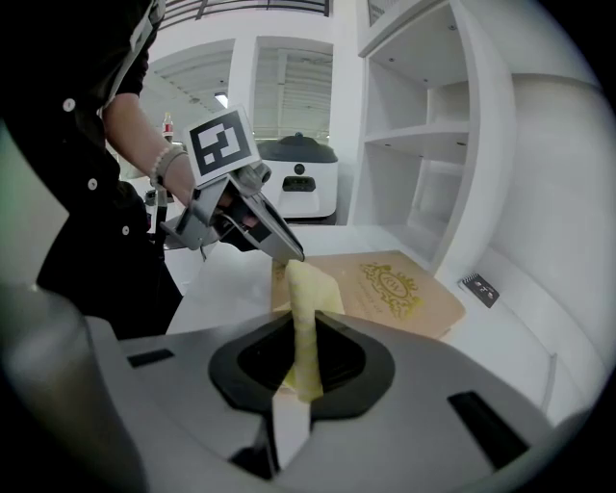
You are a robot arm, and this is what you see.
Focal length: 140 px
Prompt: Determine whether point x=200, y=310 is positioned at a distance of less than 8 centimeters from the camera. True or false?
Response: False.

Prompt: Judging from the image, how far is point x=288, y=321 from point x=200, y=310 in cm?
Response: ~14.6 centimeters.

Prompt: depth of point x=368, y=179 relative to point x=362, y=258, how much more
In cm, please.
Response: ~14.8 centimeters.

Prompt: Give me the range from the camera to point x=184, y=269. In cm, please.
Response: ~69.3 centimeters.

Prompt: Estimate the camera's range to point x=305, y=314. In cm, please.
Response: ~9.0 centimeters.

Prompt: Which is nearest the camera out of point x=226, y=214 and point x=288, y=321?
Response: Point x=288, y=321.

